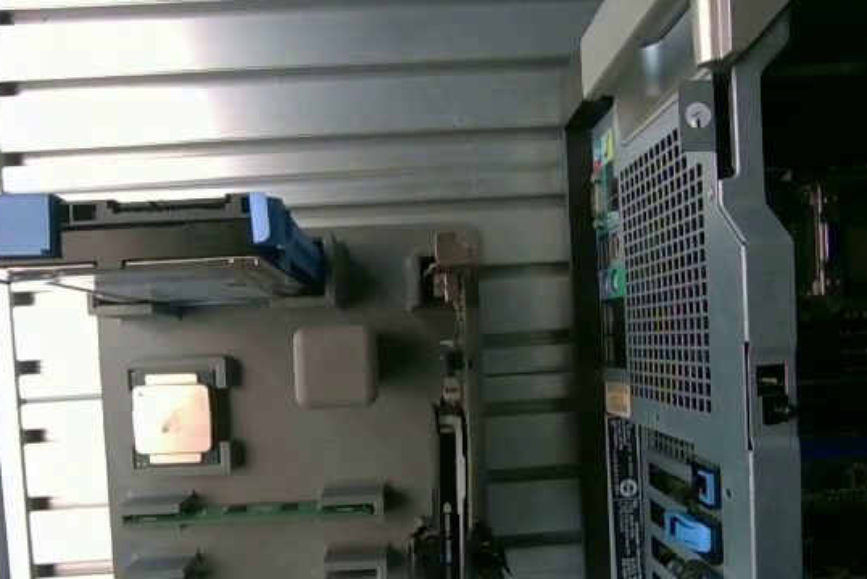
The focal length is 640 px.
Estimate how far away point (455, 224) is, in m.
0.365
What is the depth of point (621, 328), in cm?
32.5
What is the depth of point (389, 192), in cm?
36.8
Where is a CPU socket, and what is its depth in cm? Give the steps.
Position in the image: (178, 395)
Opposite edges: (182, 358), (182, 474)
Apparent span = 474 - 358 = 116 px
True span ≈ 6.4 cm
Depth = focal length * true span / apparent span = 640 * 6.4 / 116 = 35.3 cm
